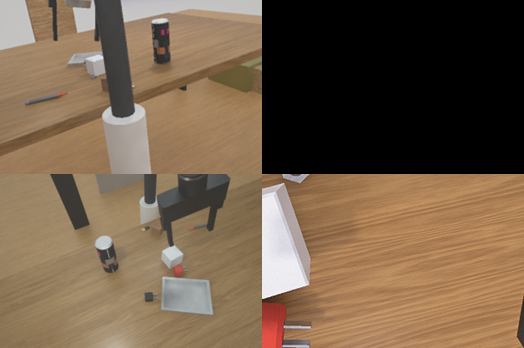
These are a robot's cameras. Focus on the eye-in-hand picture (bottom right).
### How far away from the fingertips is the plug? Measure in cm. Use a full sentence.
Distance from the claw tips to the plug is estimated at 9.6cm.

